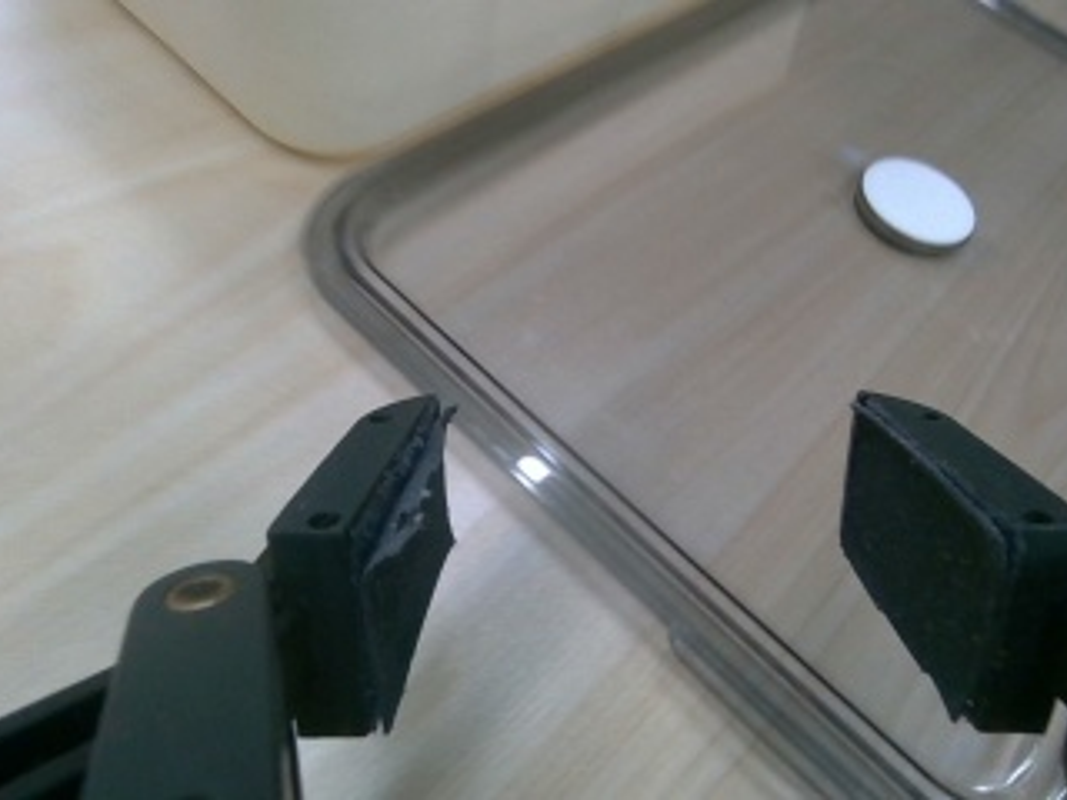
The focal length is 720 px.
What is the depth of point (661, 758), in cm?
12.9
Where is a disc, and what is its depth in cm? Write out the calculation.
Location: (915, 205)
Opposite edges: (857, 177), (973, 235)
Span in the image = √((973 − 857)² + (235 − 177)²) = 130 px
Physical span ≈ 3.8 cm
Distance = focal length × physical span ÷ span in the image = 720 × 3.8 ÷ 130 = 21.0 cm
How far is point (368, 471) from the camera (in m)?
0.078
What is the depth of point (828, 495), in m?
0.164
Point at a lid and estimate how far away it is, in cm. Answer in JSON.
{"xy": [671, 335], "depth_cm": 17.9}
